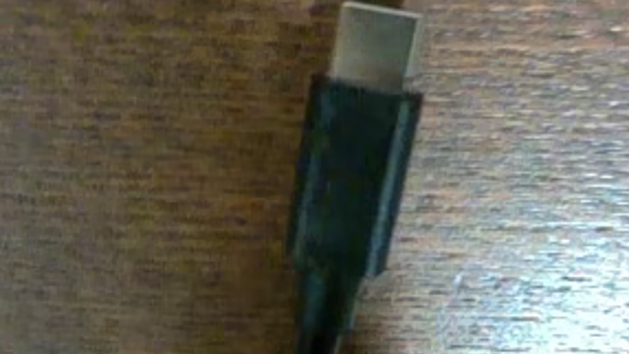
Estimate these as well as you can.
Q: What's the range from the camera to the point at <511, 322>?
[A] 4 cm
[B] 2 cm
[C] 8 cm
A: C
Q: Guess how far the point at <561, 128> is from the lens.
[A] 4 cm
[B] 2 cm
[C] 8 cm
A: C
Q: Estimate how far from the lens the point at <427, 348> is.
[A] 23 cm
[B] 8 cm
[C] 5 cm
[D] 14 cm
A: B
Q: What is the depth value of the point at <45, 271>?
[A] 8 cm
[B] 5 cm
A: A
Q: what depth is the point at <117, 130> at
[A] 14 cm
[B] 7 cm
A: B
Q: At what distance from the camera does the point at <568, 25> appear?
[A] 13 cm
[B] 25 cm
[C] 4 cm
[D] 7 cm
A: D
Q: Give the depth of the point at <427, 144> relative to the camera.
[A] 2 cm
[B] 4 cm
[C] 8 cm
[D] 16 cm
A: C
